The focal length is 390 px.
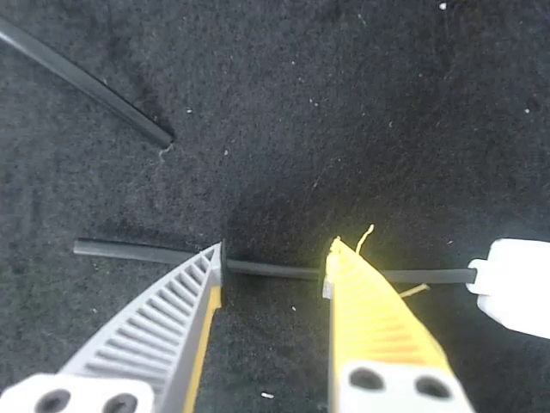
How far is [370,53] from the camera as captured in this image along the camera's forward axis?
0.448 ft

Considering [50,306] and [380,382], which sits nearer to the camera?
[380,382]

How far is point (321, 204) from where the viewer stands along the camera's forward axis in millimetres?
138

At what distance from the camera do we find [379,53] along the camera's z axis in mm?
137

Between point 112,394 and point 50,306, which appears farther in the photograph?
point 50,306

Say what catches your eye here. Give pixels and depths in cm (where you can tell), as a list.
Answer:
- black cable (265,269)
- white socket (516,289): 13.3 cm

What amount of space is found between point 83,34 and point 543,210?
0.173 meters

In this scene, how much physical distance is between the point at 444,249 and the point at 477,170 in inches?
1.22

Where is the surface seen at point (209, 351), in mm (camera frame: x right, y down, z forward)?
(-20, 53, 139)

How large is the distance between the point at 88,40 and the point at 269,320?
0.112 m

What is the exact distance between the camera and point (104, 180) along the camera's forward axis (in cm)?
13.0

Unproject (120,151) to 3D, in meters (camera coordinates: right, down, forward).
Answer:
(-0.048, -0.016, 0.130)

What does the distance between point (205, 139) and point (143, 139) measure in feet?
0.067

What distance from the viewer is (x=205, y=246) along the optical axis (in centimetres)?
13.5

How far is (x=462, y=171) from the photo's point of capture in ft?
0.467

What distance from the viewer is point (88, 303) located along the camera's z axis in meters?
0.133

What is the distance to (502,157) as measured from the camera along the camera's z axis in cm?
14.3

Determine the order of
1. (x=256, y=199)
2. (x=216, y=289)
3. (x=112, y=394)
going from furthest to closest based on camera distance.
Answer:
(x=256, y=199), (x=216, y=289), (x=112, y=394)
